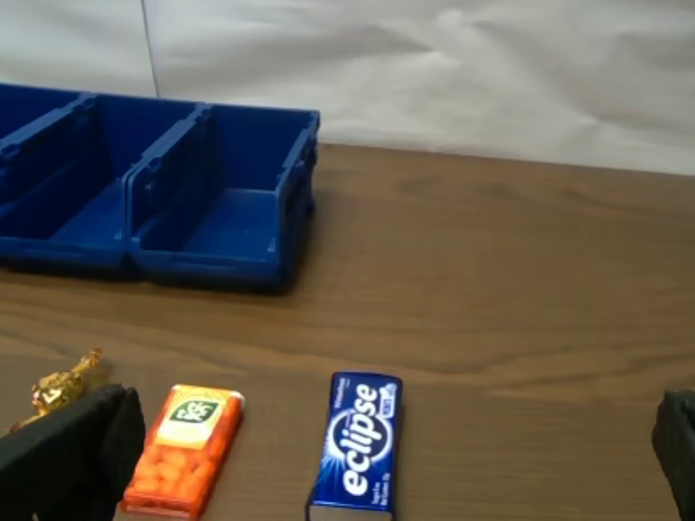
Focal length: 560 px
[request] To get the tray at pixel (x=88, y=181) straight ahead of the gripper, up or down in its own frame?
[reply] down
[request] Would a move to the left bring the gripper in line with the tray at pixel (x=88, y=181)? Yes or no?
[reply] Yes.
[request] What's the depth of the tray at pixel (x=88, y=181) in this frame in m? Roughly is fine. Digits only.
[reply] 0.46
